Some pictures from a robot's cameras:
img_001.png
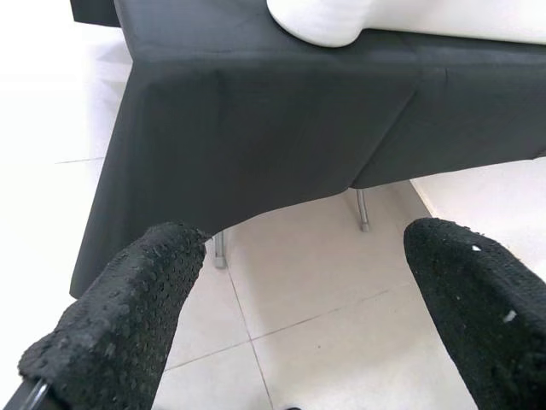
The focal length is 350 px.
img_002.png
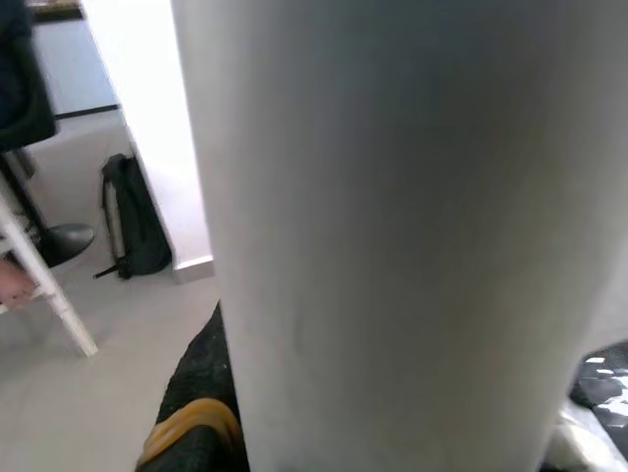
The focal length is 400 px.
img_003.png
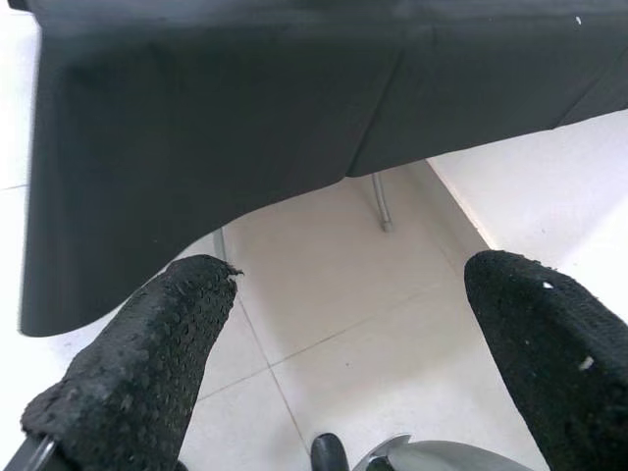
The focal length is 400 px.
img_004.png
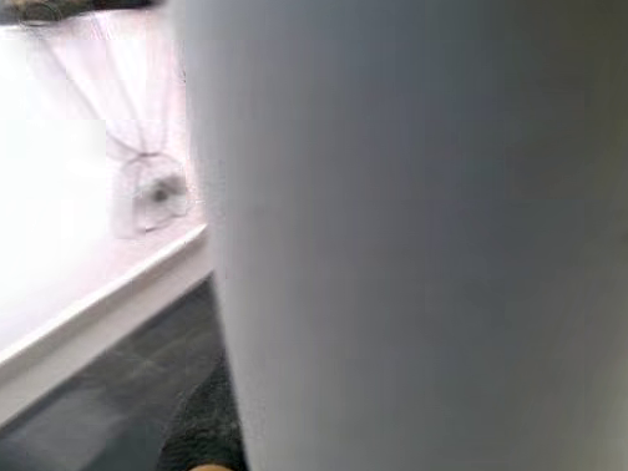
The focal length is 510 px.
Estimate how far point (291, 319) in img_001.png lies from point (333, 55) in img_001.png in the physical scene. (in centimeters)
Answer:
75.4 cm.
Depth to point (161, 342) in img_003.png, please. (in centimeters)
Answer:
6.4 cm.
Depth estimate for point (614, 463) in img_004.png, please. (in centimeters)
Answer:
6.1 cm.
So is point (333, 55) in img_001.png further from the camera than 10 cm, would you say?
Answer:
Yes.
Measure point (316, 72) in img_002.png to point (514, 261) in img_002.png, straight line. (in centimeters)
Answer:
3.1 cm.
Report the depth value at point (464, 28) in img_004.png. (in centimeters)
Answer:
4.0 cm.
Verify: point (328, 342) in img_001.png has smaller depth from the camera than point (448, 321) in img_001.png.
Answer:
No.
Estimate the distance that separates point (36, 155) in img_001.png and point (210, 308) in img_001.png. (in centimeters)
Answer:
60.0 cm.
